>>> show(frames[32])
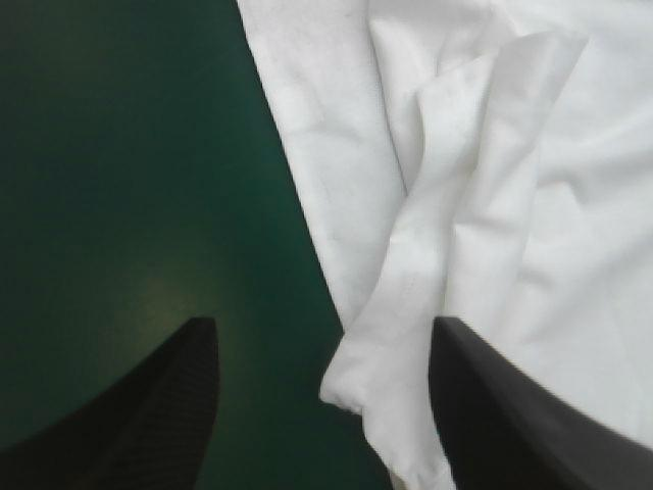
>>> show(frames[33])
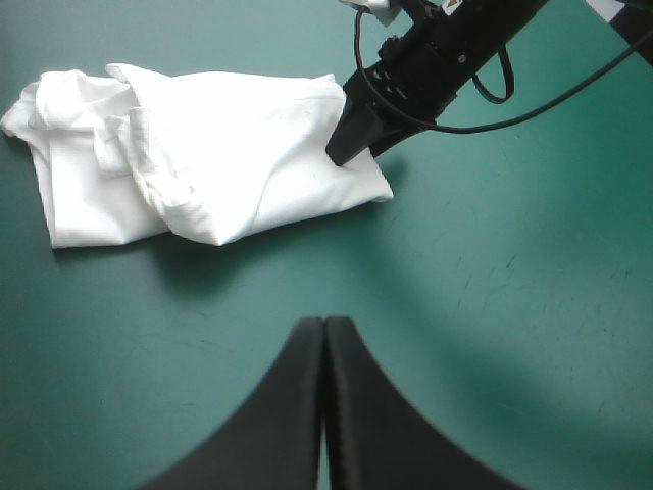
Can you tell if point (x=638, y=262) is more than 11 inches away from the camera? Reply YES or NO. YES
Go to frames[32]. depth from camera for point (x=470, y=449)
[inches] 3.6 inches
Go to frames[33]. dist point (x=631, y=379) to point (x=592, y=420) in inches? 2.4 inches
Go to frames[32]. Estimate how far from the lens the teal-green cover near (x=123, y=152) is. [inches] 9.8 inches
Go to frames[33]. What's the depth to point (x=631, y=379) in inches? 16.6 inches
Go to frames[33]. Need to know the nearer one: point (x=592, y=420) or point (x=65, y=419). point (x=65, y=419)
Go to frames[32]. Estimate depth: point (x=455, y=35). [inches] 9.0 inches
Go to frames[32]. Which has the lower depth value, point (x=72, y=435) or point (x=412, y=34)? point (x=72, y=435)
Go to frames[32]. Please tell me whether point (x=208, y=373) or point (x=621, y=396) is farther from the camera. point (x=621, y=396)
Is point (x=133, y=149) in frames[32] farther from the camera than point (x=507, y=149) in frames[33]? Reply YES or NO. NO
